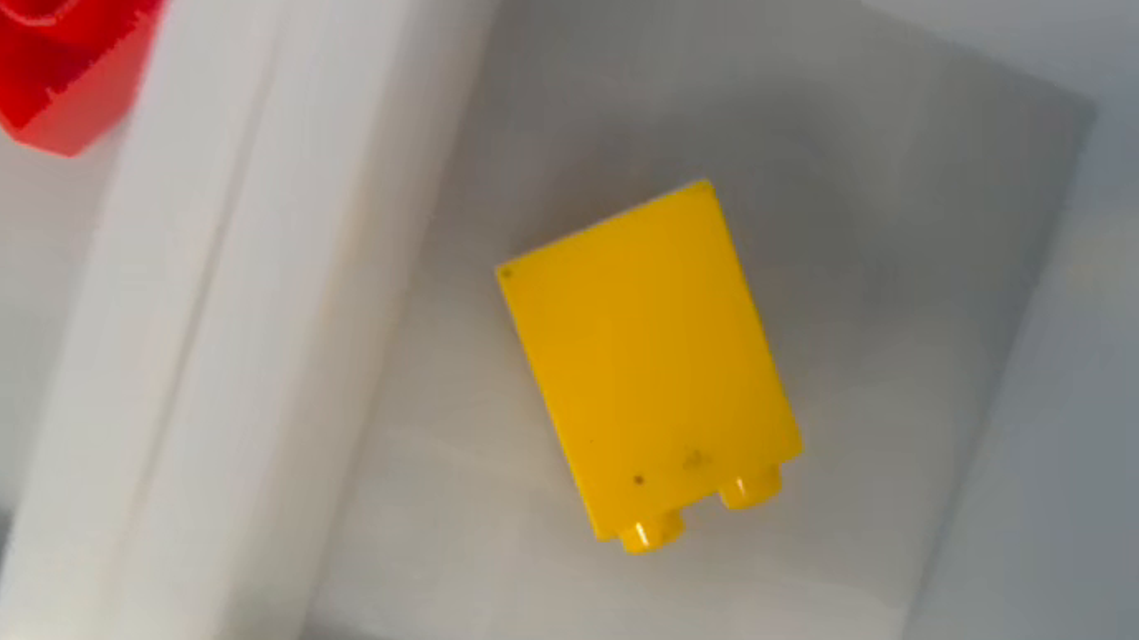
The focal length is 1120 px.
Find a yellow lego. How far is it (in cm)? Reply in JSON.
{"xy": [652, 364], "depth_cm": 15.8}
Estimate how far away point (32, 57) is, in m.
0.16
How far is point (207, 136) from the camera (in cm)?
10.8
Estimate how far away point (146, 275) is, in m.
0.11
